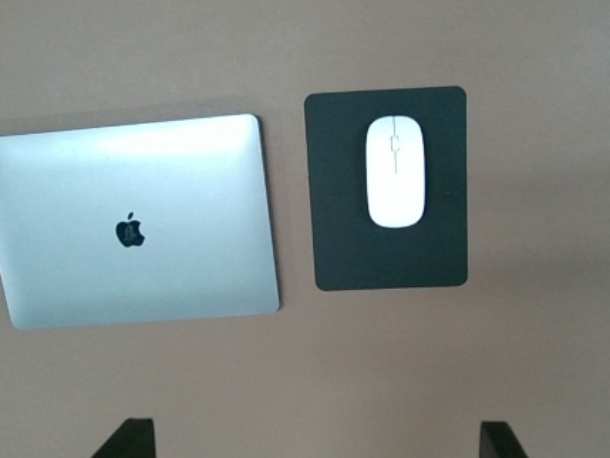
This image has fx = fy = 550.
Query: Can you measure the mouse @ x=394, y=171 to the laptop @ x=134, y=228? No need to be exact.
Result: 28 centimeters
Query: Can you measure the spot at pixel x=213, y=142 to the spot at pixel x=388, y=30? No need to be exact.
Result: 21 centimeters
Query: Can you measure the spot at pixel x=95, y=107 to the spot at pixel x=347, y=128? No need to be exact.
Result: 26 centimeters
